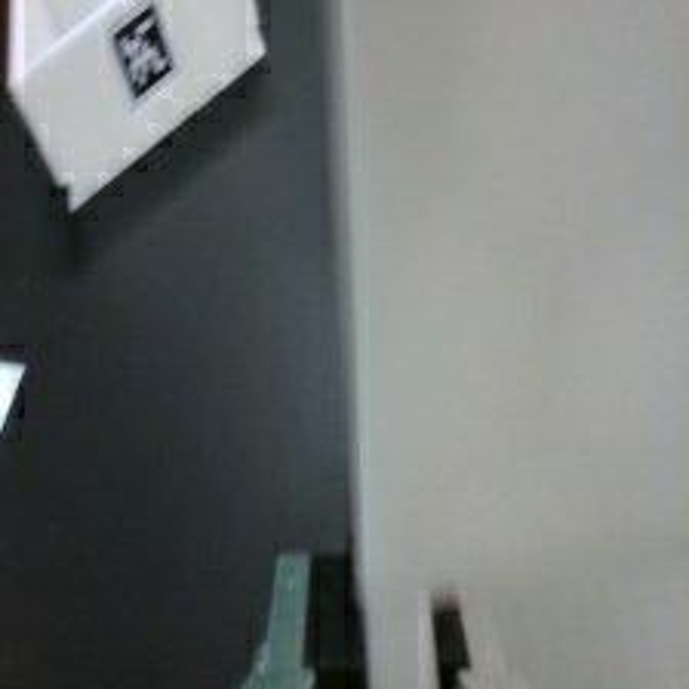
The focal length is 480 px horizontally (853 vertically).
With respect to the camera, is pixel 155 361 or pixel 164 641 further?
pixel 155 361

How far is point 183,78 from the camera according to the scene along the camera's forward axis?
0.776 ft

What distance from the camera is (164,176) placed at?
234 mm

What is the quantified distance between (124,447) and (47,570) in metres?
0.034

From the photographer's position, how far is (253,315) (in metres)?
0.192

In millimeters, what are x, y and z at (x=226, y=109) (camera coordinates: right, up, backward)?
(-61, 64, -241)

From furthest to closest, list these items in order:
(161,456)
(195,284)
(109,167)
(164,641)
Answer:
(109,167), (195,284), (161,456), (164,641)

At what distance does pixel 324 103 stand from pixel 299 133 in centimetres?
1.4

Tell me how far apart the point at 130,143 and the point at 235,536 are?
0.137 m

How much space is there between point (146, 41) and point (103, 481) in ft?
0.375

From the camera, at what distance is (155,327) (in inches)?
7.95

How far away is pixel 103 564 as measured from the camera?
169mm

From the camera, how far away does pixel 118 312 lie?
210 millimetres

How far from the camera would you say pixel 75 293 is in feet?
0.721

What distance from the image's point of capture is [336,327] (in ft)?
0.595

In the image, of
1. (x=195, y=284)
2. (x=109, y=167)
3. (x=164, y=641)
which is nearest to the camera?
(x=164, y=641)

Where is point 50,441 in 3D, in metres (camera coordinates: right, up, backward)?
(-0.118, -0.023, -0.193)

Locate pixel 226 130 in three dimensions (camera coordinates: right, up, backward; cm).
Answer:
(-6.0, 5.7, -23.6)

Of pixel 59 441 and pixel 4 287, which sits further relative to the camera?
pixel 4 287

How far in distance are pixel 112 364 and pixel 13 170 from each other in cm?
12.2

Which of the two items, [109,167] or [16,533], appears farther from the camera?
[109,167]

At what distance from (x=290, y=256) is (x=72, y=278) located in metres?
0.106

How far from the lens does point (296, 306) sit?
0.620 feet
